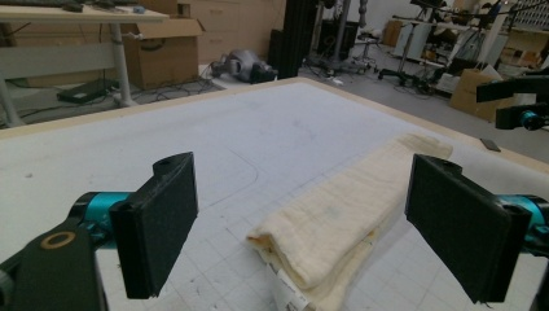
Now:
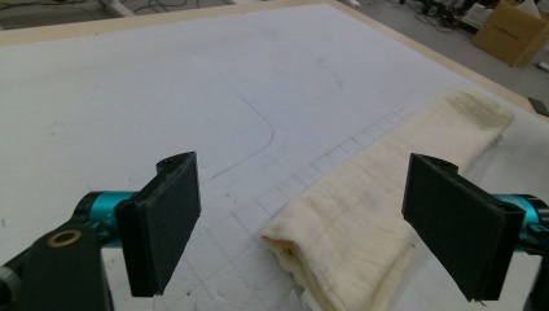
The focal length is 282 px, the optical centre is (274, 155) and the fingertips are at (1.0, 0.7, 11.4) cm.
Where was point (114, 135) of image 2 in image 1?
[136, 181]
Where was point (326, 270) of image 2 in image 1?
[294, 252]
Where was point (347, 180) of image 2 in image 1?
[314, 199]
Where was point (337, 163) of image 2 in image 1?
[307, 189]
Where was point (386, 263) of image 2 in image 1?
[342, 249]
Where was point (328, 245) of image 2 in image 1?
[298, 241]
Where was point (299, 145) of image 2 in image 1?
[278, 181]
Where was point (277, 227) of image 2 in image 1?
[258, 228]
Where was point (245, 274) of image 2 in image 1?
[235, 267]
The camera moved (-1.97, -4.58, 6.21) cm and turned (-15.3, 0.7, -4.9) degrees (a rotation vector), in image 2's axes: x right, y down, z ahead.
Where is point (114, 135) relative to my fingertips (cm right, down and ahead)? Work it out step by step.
In image 1: (136, 181)
Lens distortion: small
Without the rotation = (136, 181) rotated by (15.3, -0.7, 4.9) degrees = (131, 93)
Parallax in y = 93 - 135 = -42 px
Pixels from centre = 93 - 155 = -62 px
Depth = (focal length × move down - pixels from centre × move ahead) / parallax = (282 × (-4.58) - (-62) × 6.21) / (-42) = (-1291.56 - (-385.02)) / (-42) = -906.54 / (-42) = 21.6 cm
Right of the camera = (x - centre x) × depth / focal length = (114 - 274) × 21.6 / 282 = -12.3 cm
Down from the camera = (y - centre y) × depth / focal length = (135 - 155) × 21.6 / 282 = -1.5 cm
Offset = (right, down, depth) - fingertips = (-12.3, -1.5, 21.6) - (1.0, 0.7, 11.4) = (-13.3, -2.2, 10.2) cm
Between the fingers? no
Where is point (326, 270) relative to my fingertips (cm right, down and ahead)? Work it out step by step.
In image 1: (294, 252)
Lens distortion: small
Without the rotation = (294, 252) rotated by (15.3, -0.7, 4.9) degrees = (285, 174)
Parallax in y = 174 - 270 = -96 px
Pixels from centre = 174 - 155 = 19 px
Depth = (focal length × move down - pixels from centre × move ahead) / parallax = (282 × (-4.58) - 19 × 6.21) / (-96) = (-1291.56 - 117.99) / (-96) = -1409.55 / (-96) = 14.7 cm
Right of the camera = (x - centre x) × depth / focal length = (326 - 274) × 14.7 / 282 = 2.7 cm
Down from the camera = (y - centre y) × depth / focal length = (270 - 155) × 14.7 / 282 = 6.0 cm
Offset = (right, down, depth) - fingertips = (2.7, 6.0, 14.7) - (1.0, 0.7, 11.4) = (1.7, 5.3, 3.3) cm
Between the fingers? no
